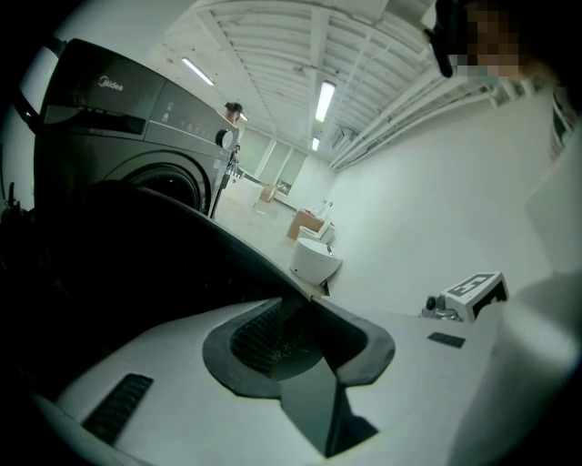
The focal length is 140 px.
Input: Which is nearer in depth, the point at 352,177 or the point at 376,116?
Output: point at 376,116
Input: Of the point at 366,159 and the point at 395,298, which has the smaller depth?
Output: point at 395,298
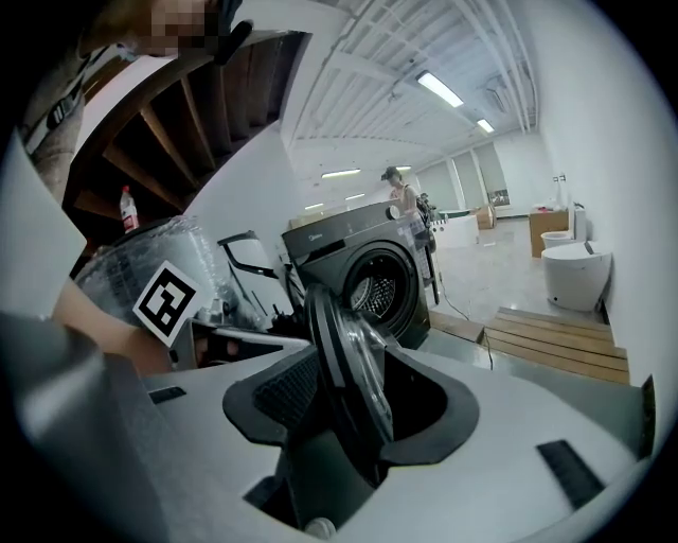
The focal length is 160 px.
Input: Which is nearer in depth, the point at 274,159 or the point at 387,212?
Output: point at 387,212
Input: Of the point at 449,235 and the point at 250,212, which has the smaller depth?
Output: point at 250,212
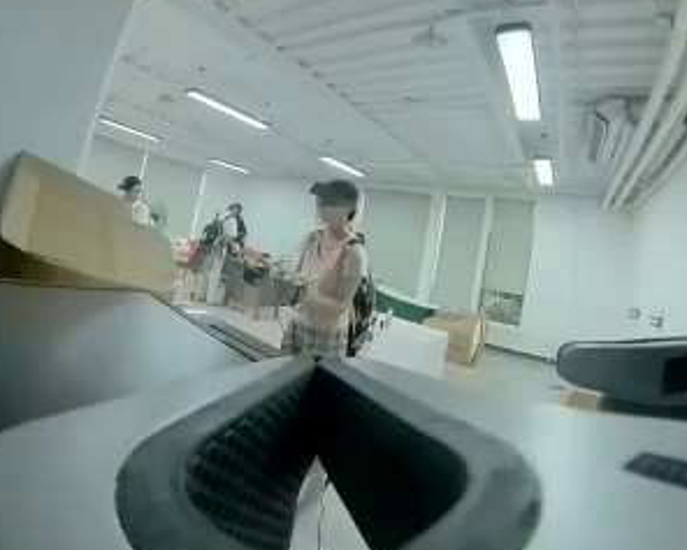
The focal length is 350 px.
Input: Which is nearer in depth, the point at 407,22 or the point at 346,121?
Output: point at 407,22
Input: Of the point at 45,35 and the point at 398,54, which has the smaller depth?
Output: point at 45,35
